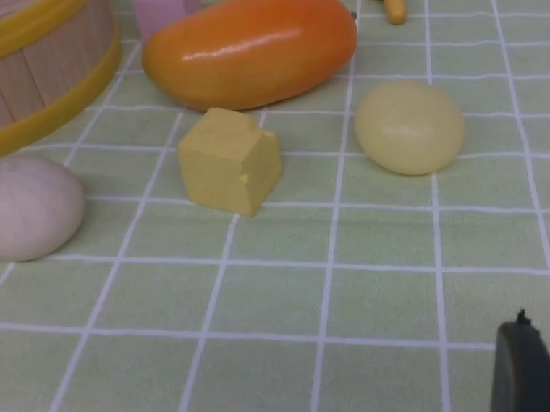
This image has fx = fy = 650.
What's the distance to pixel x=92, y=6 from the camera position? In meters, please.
0.397 m

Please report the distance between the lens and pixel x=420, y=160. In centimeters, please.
31.7 cm

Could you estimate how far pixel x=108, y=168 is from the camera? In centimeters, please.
35.7 cm

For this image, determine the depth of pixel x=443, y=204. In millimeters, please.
313 mm

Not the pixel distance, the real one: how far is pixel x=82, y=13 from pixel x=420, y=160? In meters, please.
0.211 m

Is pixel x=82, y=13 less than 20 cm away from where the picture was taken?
no

